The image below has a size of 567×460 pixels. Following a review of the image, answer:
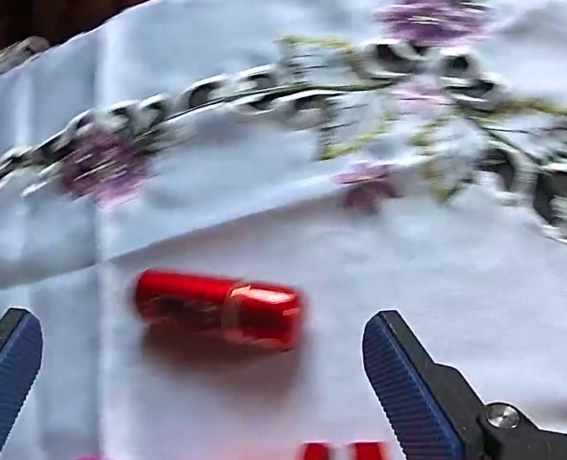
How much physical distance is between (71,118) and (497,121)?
0.819ft

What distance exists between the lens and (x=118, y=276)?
0.221 metres

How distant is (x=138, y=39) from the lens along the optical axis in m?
0.306

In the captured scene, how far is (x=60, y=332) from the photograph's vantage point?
211 mm

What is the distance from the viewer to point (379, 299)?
0.632ft

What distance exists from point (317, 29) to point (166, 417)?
227 millimetres

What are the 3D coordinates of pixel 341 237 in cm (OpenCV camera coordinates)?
(2.5, 0.4, 20.9)

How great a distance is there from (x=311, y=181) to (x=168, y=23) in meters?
0.173

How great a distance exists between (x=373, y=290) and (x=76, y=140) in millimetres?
194

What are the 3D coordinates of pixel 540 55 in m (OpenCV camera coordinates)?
(0.146, -0.090, 0.230)

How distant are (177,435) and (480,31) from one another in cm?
25.8

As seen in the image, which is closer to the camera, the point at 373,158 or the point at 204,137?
the point at 373,158

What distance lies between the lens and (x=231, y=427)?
17.9 centimetres

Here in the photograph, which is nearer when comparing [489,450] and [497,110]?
[489,450]

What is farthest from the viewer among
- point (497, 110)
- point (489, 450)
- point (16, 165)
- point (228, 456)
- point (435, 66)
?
point (16, 165)

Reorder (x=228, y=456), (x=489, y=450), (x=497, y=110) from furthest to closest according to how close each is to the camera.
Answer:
(x=497, y=110) → (x=228, y=456) → (x=489, y=450)

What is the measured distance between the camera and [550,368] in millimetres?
161

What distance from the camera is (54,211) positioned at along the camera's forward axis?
247 millimetres

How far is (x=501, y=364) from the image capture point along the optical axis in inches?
6.61

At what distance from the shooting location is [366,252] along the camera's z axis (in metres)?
0.204

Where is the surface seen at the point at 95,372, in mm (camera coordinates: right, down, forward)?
(-82, 65, 199)

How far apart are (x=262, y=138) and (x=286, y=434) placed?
5.64 inches

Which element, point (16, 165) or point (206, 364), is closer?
point (206, 364)
